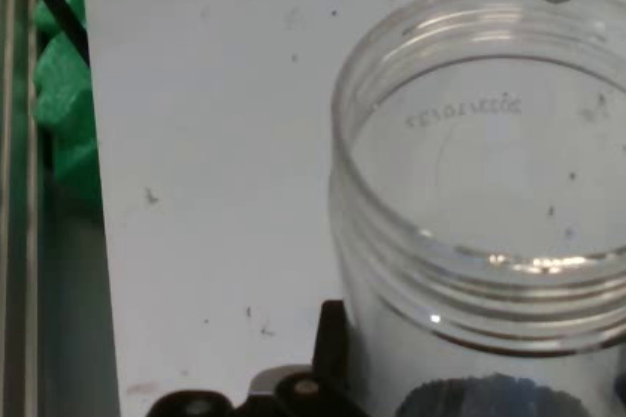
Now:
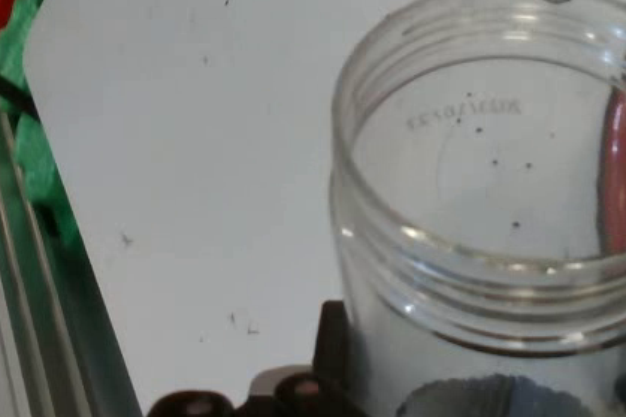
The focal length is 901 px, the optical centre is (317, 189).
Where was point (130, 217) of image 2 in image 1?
[162, 178]
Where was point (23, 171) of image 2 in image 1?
[38, 90]
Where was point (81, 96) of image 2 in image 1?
[142, 44]
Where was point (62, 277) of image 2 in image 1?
[44, 207]
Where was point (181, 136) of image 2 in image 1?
[243, 120]
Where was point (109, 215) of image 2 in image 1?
[138, 169]
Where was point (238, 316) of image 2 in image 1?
[253, 313]
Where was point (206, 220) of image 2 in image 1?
[247, 210]
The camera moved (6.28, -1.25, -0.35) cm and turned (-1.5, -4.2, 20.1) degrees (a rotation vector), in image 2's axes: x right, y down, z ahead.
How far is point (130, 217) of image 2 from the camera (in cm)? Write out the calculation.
In image 1: (162, 178)
Lens distortion: small
Corrected for the turn = (162, 178) rotated by (1.5, 4.2, -20.1) degrees = (229, 197)
Disparity in x = 229 - 130 = 99 px
Pixels from centre = 229 - 317 = -88 px
Depth = (focal length · move right - pixels from centre · move ahead) / disparity = (901 · 6.28 - (-88) · (-0.35)) / 99 = (5658.28 - 30.8) / 99 = 5627.48 / 99 = 56.8 cm
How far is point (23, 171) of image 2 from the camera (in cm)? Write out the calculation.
In image 1: (38, 90)
Lens distortion: small
Corrected for the turn = (38, 90) rotated by (1.5, 4.2, -20.1) degrees = (87, 158)
Disparity in x = 87 - 23 = 64 px
Pixels from centre = 87 - 317 = -230 px
Depth = (focal length · move right - pixels from centre · move ahead) / disparity = (901 · 6.28 - (-230) · (-0.35)) / 64 = (5658.28 - 80.5) / 64 = 5577.78 / 64 = 87.2 cm
